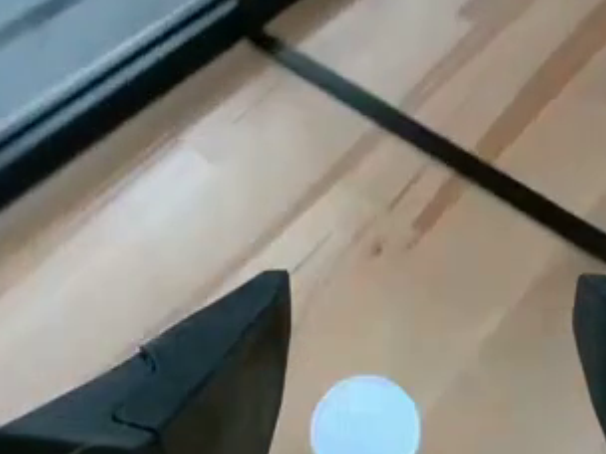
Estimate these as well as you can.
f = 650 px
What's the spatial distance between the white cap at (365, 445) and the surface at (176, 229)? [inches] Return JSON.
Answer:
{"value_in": 5.4}
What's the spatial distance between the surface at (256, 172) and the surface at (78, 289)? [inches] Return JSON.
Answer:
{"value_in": 3.2}
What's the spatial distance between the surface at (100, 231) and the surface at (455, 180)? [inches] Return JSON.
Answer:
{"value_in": 5.6}
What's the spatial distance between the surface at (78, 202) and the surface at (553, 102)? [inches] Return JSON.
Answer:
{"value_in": 8.1}
